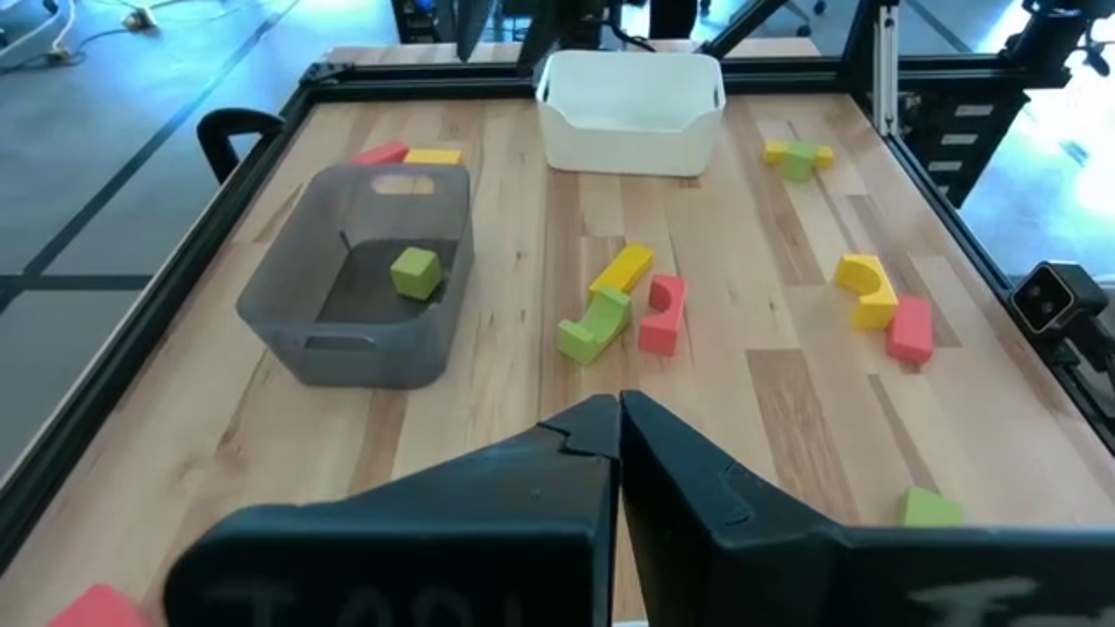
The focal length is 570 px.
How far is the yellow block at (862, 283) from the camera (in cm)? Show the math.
True span ≈ 6.9 cm
Opposite edges: (850, 255), (881, 328)
Span in the image = sqrt((881 - 850)^2 + (328 - 255)^2) = 79 px
Distance from the camera = focal length * true span / span in the image = 570 * 6.9 / 79 = 49.8 cm
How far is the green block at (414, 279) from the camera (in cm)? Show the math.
True span ≈ 4.0 cm
Opposite edges: (411, 296), (420, 250)
Span in the image = sqrt((420 - 411)^2 + (296 - 250)^2) = 47 px
Distance from the camera = focal length * true span / span in the image = 570 * 4.0 / 47 = 48.5 cm
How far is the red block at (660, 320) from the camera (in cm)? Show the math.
True span ≈ 6.7 cm
Opposite edges: (654, 353), (670, 275)
Span in the image = sqrt((670 - 654)^2 + (353 - 275)^2) = 80 px
Distance from the camera = focal length * true span / span in the image = 570 * 6.7 / 80 = 47.7 cm
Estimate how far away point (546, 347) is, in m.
0.456
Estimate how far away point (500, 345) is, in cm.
45.8
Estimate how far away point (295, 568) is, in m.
0.035
